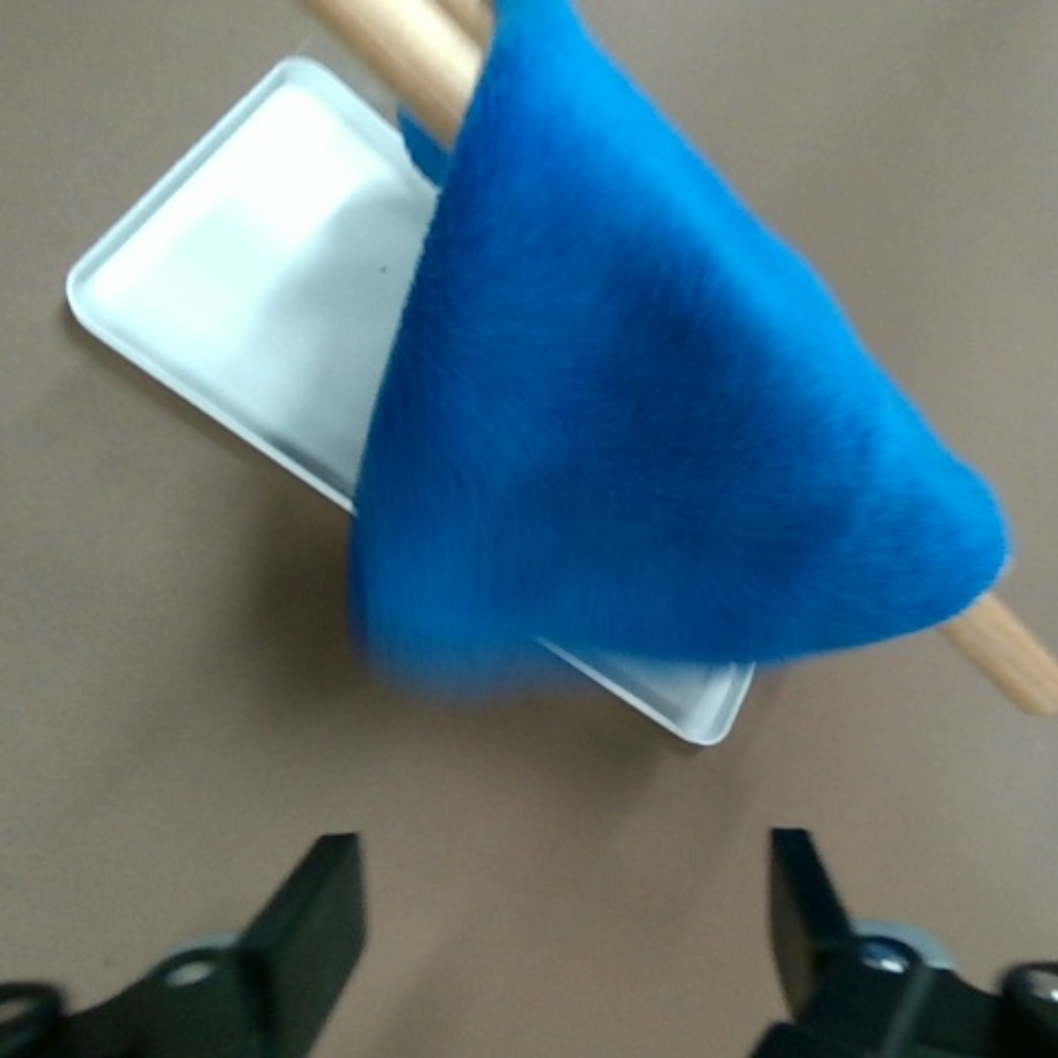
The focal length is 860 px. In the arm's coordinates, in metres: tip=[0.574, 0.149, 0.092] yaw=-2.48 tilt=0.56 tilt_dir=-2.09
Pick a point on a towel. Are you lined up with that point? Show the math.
Towel: at (642, 446)
Going straight down, the gripper lands at: (413, 786)
Offset right in the picture: about 0.012 m
Offset up in the picture: about 0.081 m
Picture right, in the arm's axes = (cos(yaw), sin(yaw)) = (cos(-2.48), sin(-2.48)) = (-0.789, -0.614)
Picture up, in the arm's axes = (-sin(yaw), cos(yaw)) = (0.614, -0.789)
Move = offset right * picture right + offset up * picture up = 0.012 * (-0.789, -0.614) + 0.081 * (0.614, -0.789) = (0.040, -0.071) m
Target = tip + move = (0.574, 0.149) + (0.040, -0.071) = (0.614, 0.078) m
Length of the move = sqrt(0.040^2 + (-0.071)^2) = 0.081 m
Lined up (within 0.02 m)? 0.081 >= 0.02, so no
